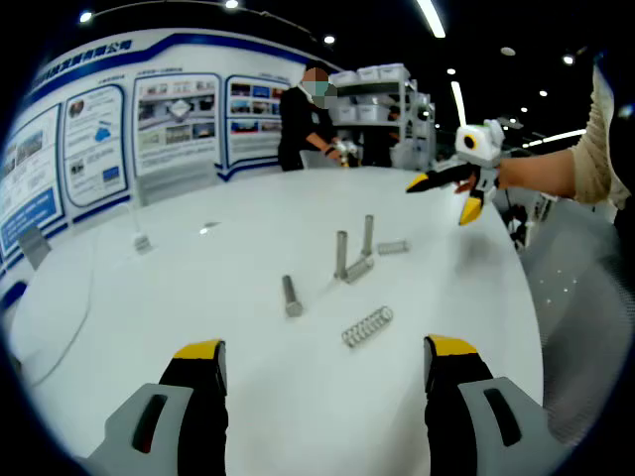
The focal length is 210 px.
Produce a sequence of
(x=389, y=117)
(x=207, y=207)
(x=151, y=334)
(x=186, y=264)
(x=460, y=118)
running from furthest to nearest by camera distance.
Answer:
(x=460, y=118) → (x=389, y=117) → (x=207, y=207) → (x=186, y=264) → (x=151, y=334)

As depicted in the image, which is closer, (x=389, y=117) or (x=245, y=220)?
(x=245, y=220)

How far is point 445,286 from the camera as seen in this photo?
22.6 cm

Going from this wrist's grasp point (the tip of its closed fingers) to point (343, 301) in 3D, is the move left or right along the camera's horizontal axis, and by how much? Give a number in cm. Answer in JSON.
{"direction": "right", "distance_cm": 2.0}

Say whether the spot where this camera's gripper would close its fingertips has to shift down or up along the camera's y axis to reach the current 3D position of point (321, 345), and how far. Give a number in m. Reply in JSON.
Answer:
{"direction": "down", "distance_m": 0.028}

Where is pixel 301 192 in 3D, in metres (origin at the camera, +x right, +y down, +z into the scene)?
(-0.065, -0.165, 0.681)

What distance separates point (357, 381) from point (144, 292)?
0.281 metres

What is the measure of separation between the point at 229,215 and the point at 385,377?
0.475 metres

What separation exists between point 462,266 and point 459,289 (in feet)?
0.211

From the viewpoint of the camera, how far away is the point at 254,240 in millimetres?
350

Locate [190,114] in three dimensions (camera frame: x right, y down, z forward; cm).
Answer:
(-125.8, -123.3, 145.4)

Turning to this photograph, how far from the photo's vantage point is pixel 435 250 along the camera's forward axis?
31.1 centimetres

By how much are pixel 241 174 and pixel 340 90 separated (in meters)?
1.832

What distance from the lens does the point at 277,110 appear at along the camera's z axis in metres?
2.232

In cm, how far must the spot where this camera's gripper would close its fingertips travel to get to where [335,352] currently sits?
5.3

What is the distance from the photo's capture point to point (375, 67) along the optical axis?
1.865 m

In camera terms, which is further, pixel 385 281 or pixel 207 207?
pixel 207 207

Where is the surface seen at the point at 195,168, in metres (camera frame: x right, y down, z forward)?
(-0.612, -0.366, 0.855)

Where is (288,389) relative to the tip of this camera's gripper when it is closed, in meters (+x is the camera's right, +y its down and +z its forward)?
(-0.027, 0.048, 0.009)

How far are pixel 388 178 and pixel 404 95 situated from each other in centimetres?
147.9

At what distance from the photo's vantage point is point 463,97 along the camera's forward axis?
319.1cm

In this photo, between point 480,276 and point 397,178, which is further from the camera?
point 397,178

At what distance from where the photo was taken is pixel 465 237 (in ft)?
1.175

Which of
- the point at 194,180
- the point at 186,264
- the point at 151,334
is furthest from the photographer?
the point at 194,180

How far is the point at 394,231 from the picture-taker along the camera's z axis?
38.4 centimetres

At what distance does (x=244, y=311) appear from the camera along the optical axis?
19.7cm

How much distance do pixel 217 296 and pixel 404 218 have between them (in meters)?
0.403
